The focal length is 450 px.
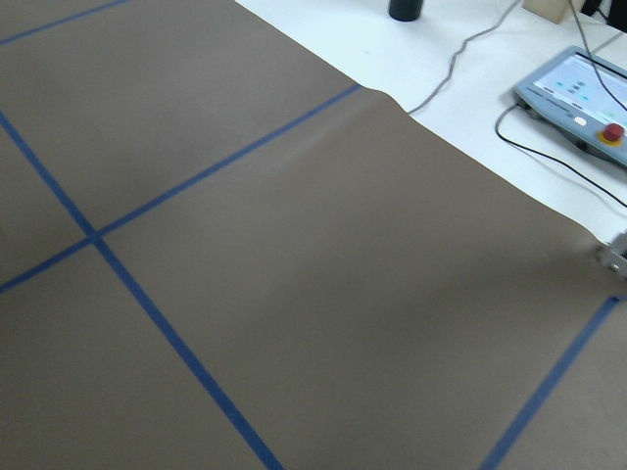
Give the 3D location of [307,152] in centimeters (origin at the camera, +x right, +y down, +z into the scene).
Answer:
(-0.9, -9.9, 55.1)

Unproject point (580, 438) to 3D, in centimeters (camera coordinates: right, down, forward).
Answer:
(21.8, 16.8, 36.9)

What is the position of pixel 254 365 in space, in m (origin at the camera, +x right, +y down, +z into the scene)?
(-0.052, 0.115, 0.392)

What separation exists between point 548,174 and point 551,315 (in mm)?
337

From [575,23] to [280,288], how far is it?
931 mm

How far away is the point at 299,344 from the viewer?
1.331 ft

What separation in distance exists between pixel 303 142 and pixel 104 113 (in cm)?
25.7

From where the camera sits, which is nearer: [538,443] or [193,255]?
[538,443]

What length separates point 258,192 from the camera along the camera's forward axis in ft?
1.67

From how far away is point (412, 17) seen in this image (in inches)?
36.72

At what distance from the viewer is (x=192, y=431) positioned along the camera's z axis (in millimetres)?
358

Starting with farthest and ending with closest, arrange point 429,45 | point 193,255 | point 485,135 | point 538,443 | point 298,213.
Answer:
point 429,45, point 485,135, point 298,213, point 193,255, point 538,443

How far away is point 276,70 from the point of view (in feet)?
2.12

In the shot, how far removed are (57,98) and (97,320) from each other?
1.115 ft

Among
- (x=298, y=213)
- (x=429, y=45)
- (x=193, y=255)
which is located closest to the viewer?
(x=193, y=255)

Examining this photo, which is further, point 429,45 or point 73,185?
point 429,45

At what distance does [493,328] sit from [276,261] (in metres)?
0.22

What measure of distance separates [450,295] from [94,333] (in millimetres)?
332

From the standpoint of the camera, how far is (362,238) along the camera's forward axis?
1.568 ft

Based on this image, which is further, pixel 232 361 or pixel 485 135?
pixel 485 135

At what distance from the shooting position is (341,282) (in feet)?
1.46

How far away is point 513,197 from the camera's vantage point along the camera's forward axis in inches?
20.58

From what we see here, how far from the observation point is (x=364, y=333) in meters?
0.41
